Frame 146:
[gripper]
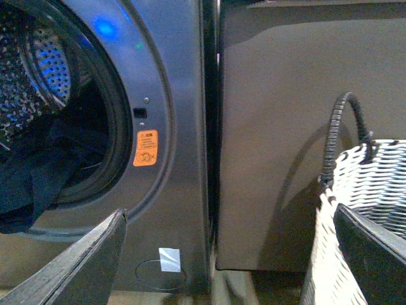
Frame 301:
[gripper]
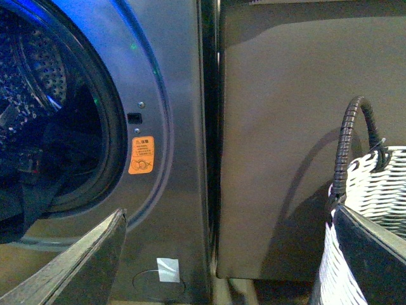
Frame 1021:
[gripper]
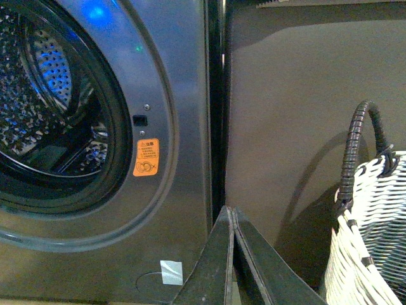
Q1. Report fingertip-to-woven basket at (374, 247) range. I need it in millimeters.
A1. approximately 446 mm

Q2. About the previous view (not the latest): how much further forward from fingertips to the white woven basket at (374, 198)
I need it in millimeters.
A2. approximately 207 mm

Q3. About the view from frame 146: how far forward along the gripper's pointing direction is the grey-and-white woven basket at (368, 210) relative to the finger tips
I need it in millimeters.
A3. approximately 225 mm

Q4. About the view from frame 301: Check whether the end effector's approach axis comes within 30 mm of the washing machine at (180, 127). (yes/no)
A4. no

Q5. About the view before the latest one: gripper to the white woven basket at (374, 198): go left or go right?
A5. right

